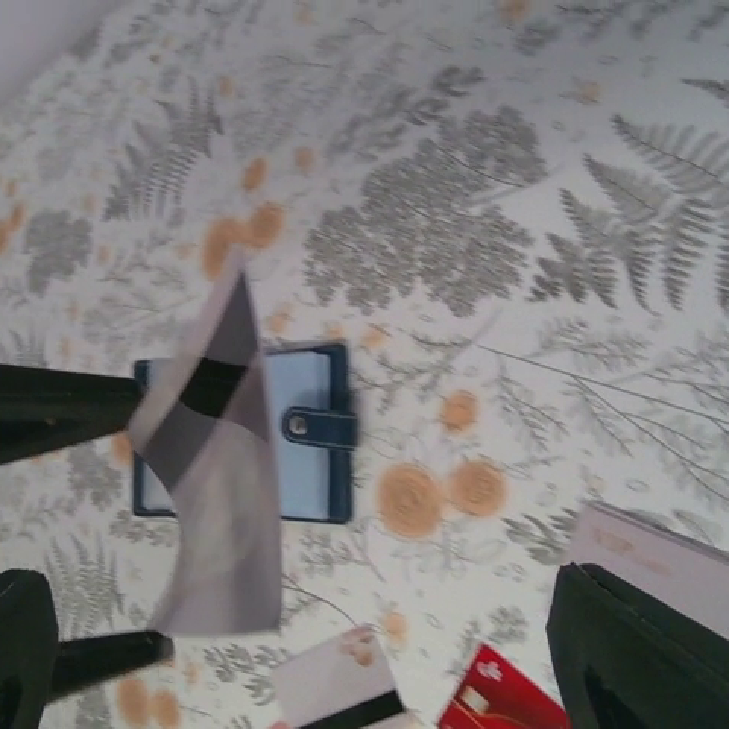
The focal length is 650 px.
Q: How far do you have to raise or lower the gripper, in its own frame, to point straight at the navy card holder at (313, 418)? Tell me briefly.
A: You'd move 109 mm down.
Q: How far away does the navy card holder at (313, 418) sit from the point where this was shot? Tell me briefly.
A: The camera is 366 mm from the navy card holder.
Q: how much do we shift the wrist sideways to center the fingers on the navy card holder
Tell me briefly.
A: It comes to 1 mm to the right.
